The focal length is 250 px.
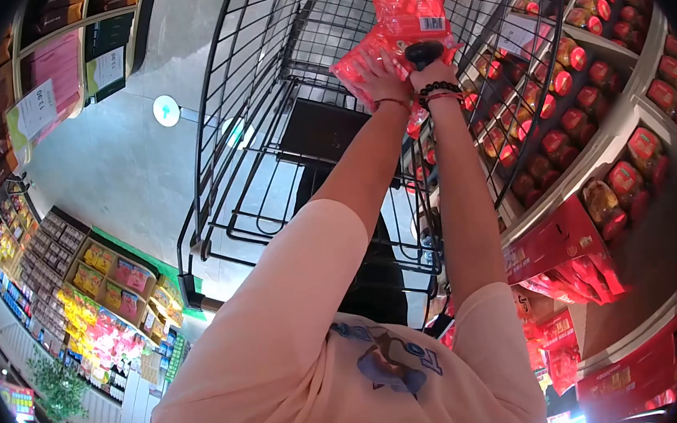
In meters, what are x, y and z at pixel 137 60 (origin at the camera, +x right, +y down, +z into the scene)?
(-0.972, -0.742, 0.736)

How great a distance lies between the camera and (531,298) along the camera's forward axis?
1.559ft

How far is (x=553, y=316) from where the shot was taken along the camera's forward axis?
38.8cm

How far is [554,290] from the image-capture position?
0.289 m

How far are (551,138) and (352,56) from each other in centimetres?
50.6

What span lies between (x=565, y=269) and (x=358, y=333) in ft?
1.234

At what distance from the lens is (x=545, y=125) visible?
42.6cm

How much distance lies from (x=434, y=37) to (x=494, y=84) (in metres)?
0.442

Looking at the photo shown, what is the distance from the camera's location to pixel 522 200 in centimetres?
49.9

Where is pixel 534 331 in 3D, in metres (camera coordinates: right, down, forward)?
(0.447, 0.269, 0.389)

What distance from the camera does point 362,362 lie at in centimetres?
16.4

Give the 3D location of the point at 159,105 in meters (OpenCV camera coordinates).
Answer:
(-0.934, -0.561, 0.972)

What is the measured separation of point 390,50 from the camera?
42.7 centimetres

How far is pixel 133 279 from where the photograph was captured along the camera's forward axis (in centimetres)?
196.1

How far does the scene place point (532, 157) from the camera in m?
0.472
